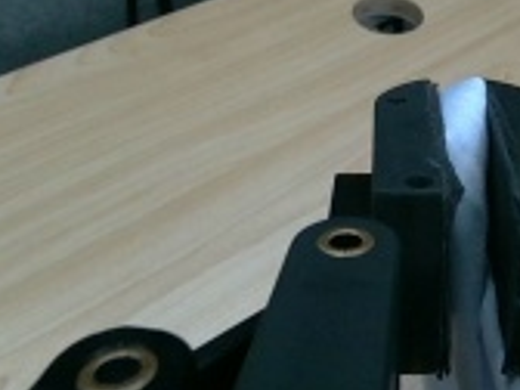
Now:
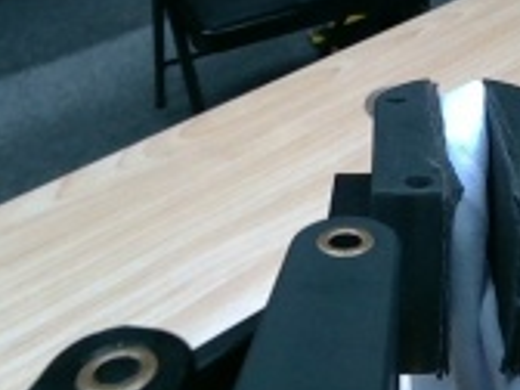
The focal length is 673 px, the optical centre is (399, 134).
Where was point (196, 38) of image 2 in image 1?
out of view
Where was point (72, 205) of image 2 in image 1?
[26, 101]
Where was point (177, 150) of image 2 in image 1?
[146, 48]
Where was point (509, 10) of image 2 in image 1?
out of view
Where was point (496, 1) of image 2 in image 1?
out of view
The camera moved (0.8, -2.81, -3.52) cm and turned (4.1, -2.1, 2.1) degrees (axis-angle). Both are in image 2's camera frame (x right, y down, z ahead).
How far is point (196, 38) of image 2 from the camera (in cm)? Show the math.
Match in image 1: out of view, so can't triangulate
Estimated depth ~ 105.3 cm
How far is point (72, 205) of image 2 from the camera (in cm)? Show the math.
Match in image 1: (26, 101)
Lens distortion: small
With the camera's turn undone = (26, 101) rotated by (-4.1, 2.1, -2.1) degrees = (58, 162)
Shift in y = 162 - 205 = -43 px
Pixels from centre = 162 - 134 = 28 px
Depth = (focal length * move down - pixels from centre * move ahead) / shift = (673 * (-2.81) - 28 * (-3.52)) / (-43) = (-1891.13 - (-98.56)) / (-43) = -1792.57 / (-43) = 41.7 cm
